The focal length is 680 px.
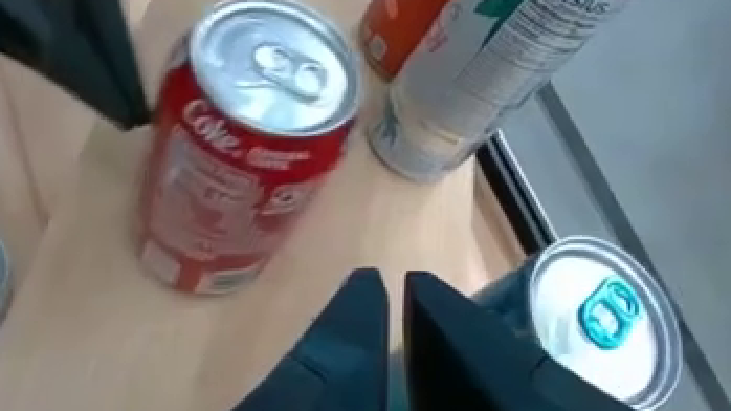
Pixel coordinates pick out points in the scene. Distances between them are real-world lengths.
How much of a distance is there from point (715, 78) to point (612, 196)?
82.5 cm

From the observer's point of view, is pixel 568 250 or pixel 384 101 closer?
pixel 568 250

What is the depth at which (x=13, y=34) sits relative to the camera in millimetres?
226

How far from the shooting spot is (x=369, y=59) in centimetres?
38.9

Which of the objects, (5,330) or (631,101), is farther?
(631,101)

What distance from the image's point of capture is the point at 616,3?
0.253 meters

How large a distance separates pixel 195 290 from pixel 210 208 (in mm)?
69

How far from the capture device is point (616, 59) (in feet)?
7.362

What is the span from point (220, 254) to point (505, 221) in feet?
1.191

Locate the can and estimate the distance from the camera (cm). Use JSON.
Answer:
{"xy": [600, 321], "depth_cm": 19.2}

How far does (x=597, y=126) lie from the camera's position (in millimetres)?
2046

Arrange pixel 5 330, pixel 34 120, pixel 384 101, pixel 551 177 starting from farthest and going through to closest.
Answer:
pixel 551 177 > pixel 34 120 > pixel 384 101 > pixel 5 330

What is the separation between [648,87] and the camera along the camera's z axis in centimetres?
223.0

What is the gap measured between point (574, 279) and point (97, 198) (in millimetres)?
202

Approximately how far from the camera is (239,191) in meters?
0.217

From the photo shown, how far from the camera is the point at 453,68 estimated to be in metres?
0.295

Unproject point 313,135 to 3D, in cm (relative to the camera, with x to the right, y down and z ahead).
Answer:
(-1.6, -2.1, 20.4)

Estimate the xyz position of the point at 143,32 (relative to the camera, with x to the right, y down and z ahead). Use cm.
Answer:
(-11.4, -8.9, 34.2)
